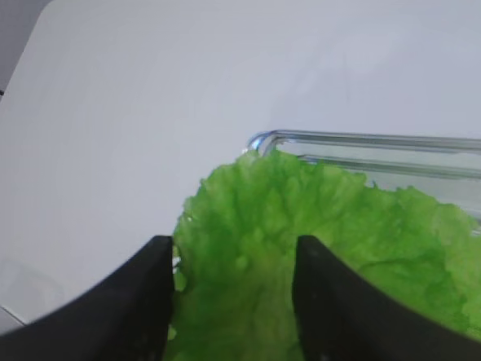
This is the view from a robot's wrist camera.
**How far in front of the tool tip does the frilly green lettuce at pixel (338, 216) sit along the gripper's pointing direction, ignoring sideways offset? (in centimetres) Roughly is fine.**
The frilly green lettuce at pixel (338, 216): 4 centimetres.

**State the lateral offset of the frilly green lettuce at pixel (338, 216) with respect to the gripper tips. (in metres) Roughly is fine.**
0.04 metres to the right, more or less.

